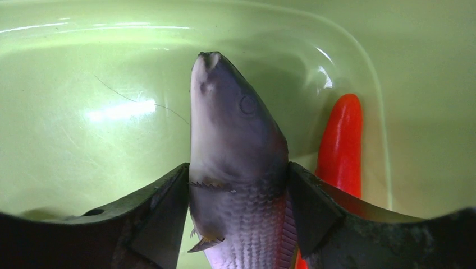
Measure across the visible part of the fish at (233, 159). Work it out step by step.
Actual size ≈ 5.0 cm
Edges: (190, 159), (288, 160)
Size in pixels = √((288 − 190)² + (160 − 159)²) = 98 px
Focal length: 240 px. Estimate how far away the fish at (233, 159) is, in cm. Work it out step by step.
Distance = focal length × actual size ÷ size in pixels = 240 × 5.0 ÷ 98 = 12.2 cm
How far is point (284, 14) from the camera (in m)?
0.135
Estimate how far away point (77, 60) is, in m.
0.129
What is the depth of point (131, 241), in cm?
6.6
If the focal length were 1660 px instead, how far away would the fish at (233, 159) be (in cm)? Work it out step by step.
Distance = focal length × actual size ÷ size in pixels = 1660 × 5.0 ÷ 98 = 84.7 cm
